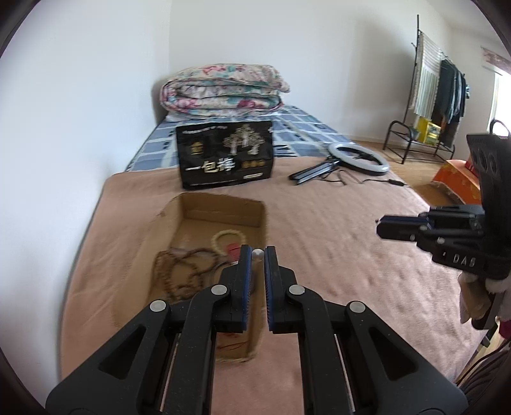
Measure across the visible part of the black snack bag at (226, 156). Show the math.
Physical size ≈ 15.1 cm
Endpoints: (223, 122), (229, 185)
Size in pixels = √((229 - 223)² + (185 - 122)²) = 63 px
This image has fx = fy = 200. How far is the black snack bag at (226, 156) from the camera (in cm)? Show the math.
Depth = focal length × physical size / size in pixels = 200 × 15.1 / 63 = 47.9 cm
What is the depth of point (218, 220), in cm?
37.3
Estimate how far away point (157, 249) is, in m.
0.278
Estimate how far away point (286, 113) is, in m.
1.248
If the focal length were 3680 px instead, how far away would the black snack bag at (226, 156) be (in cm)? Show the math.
Depth = focal length × physical size / size in pixels = 3680 × 15.1 / 63 = 882.0 cm
